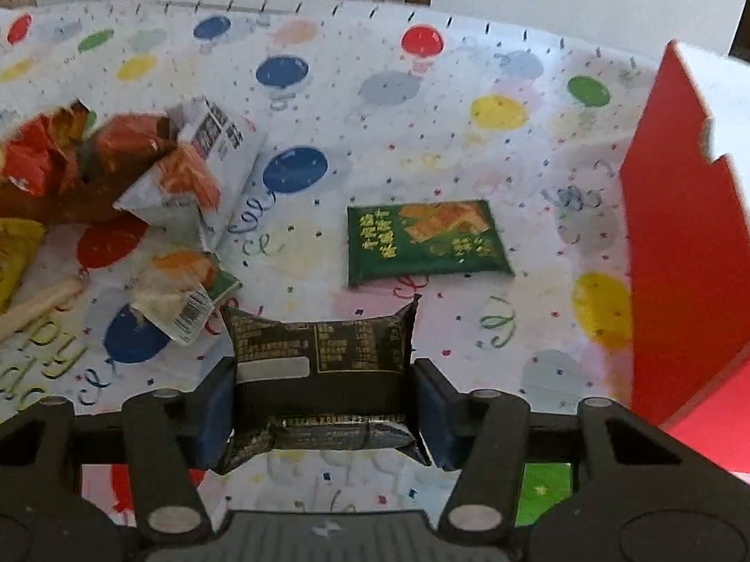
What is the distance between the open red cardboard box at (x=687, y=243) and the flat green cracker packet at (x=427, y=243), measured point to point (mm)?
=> Around 132 mm
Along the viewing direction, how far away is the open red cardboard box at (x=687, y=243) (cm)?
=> Around 18.5 cm
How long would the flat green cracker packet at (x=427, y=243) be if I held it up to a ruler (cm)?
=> Around 8.3 cm
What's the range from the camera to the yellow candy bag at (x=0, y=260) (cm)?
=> Around 26.0 cm
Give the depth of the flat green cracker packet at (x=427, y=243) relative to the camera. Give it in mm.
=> Around 262 mm
